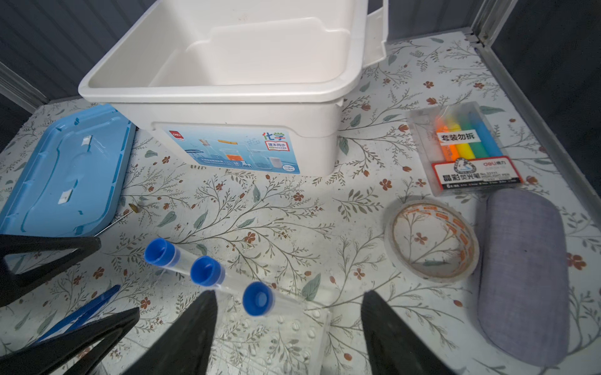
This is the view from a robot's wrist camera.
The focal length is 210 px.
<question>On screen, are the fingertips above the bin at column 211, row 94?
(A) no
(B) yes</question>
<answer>(A)</answer>
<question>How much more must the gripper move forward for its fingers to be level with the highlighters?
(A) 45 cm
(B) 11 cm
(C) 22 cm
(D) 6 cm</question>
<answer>(C)</answer>
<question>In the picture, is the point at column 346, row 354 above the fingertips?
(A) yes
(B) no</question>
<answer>(B)</answer>
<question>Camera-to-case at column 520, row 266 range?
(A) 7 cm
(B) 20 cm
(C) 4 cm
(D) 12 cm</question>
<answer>(B)</answer>
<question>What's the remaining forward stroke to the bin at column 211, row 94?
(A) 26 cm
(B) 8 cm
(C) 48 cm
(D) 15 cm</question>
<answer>(D)</answer>
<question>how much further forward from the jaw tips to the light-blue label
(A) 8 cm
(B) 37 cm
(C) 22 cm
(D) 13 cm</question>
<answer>(C)</answer>
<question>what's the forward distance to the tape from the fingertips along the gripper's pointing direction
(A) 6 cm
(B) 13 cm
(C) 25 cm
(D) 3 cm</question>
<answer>(B)</answer>
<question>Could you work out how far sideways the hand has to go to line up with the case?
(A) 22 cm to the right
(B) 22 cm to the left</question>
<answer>(A)</answer>
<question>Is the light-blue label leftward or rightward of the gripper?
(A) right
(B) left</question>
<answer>(B)</answer>
